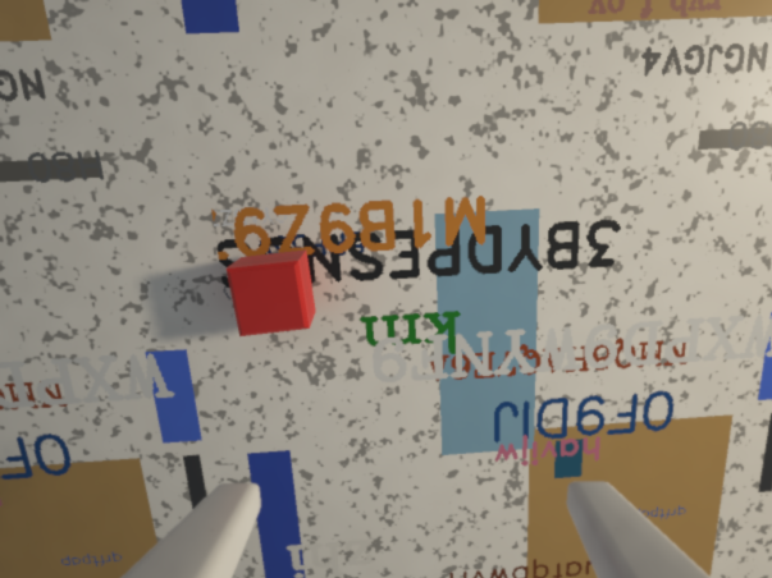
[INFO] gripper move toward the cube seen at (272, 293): Left: 0.05 meters, up: 0.02 meters, forward: 0.08 meters.
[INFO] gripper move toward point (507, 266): Right: 0.04 meters, up: 0.02 meters, forward: 0.11 meters.
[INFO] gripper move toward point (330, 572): Left: 0.04 meters, down: 0.12 meters, forward: 0.11 meters.
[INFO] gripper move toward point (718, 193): Right: 0.12 meters, up: 0.05 meters, forward: 0.12 meters.
